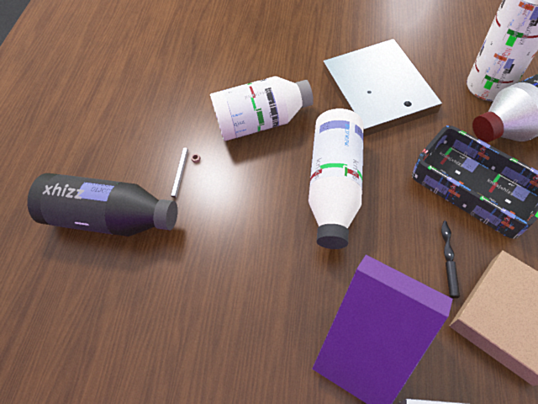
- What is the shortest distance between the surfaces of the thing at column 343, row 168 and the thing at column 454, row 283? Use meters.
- Approx. 0.084 meters
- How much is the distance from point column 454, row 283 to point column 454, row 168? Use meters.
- Approx. 0.133 meters
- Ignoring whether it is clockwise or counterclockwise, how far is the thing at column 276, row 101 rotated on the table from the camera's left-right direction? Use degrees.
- Approx. 17 degrees
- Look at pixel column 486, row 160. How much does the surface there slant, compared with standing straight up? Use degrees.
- Approx. 0 degrees
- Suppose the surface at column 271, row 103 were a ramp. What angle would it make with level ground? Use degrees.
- Approx. 44 degrees
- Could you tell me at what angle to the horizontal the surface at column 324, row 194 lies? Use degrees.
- Approx. 35 degrees
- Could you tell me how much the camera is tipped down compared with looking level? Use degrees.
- Approx. 60 degrees
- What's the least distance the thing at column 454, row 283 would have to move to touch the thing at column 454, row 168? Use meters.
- Approx. 0.025 meters
